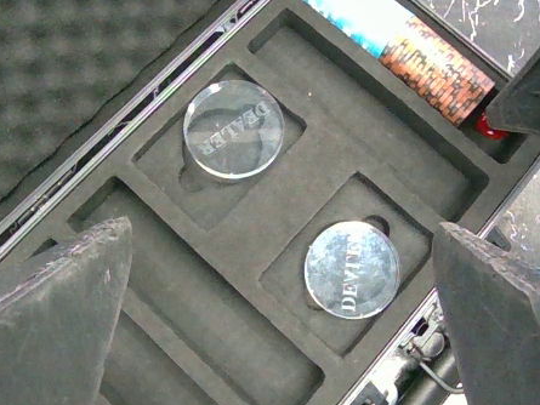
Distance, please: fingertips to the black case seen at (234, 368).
Around 19.3 cm to the black case seen at (234, 368).

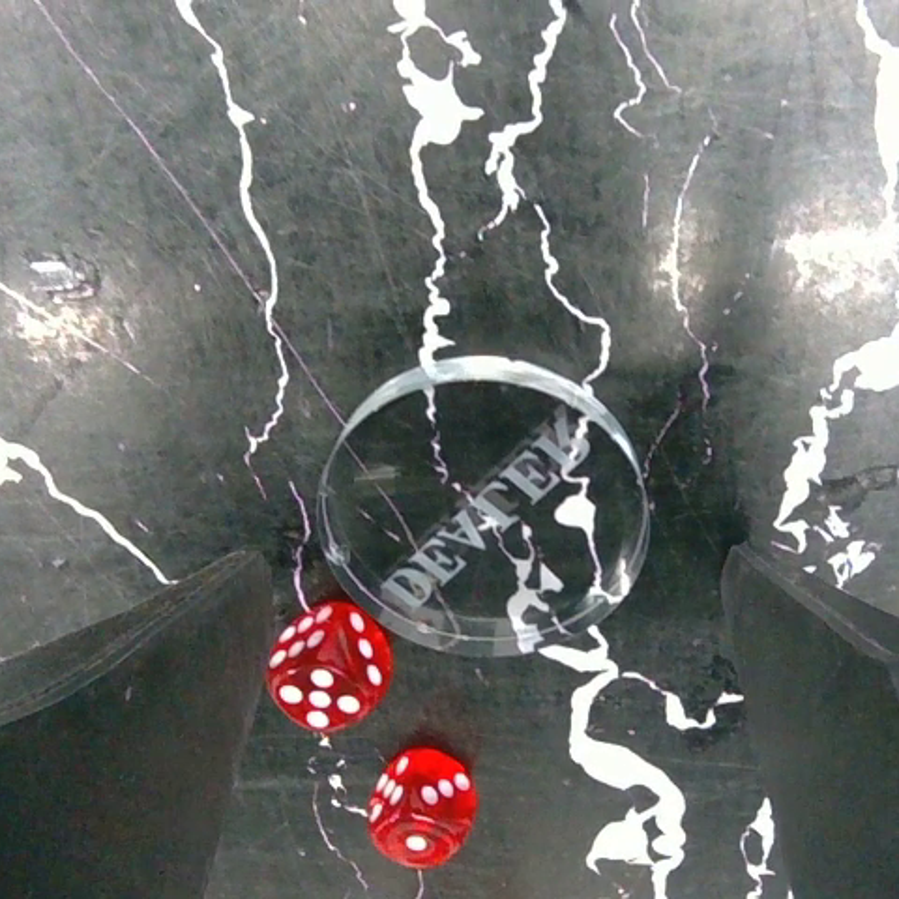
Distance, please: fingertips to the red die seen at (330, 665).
Around 3.6 cm to the red die seen at (330, 665).

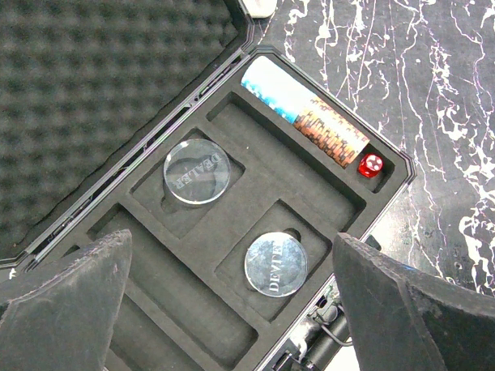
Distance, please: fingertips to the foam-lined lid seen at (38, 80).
Around 23.4 cm to the foam-lined lid seen at (38, 80).

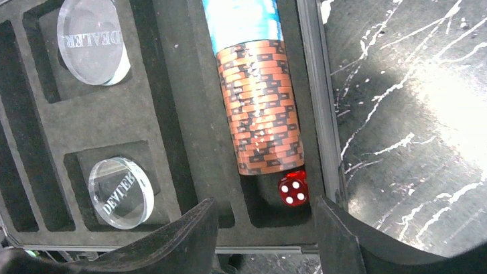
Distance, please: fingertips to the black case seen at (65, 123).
Around 17.9 cm to the black case seen at (65, 123).

